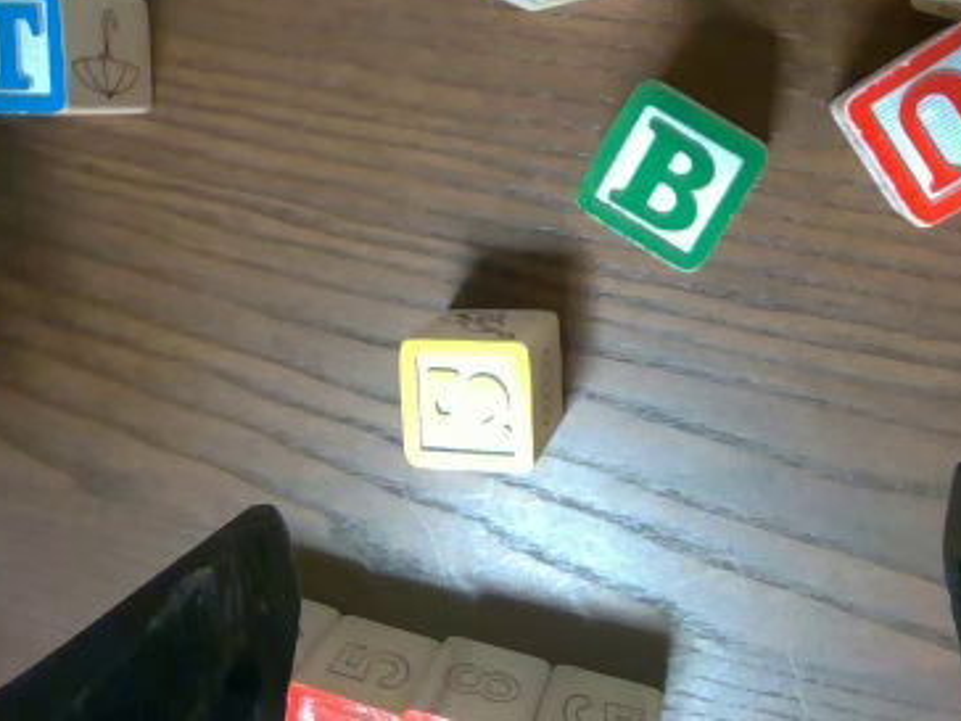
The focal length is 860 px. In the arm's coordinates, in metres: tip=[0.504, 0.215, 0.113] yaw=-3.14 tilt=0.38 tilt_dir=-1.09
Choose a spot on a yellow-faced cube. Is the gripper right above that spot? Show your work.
Yellow-faced cube: at (479, 363)
Going straight down, the gripper lands at: (680, 342)
Offset right in the picture ≈ -0.041 m
Offset up in the picture ≈ 0.000 m
Picture right, in the arm's axes = (cos(yaw), sin(yaw)) = (cos(-3.14), sin(-3.14)) = (-1.000, -0.002)
Picture up, in the arm's axes = (-sin(yaw), cos(yaw)) = (0.002, -1.000)
Move = offset right × picture right + offset up × picture up = -0.041 × (-1.000, -0.002) + 0.000 × (0.002, -1.000) = (0.041, 0.000) m
Goal = tip + move = (0.504, 0.215) + (0.041, 0.000) = (0.545, 0.215) m
Length of the move = √(0.041² + 0.000²) = 0.041 m
Lined up (within 0.02 m)? 0.041 ≥ 0.02, so no
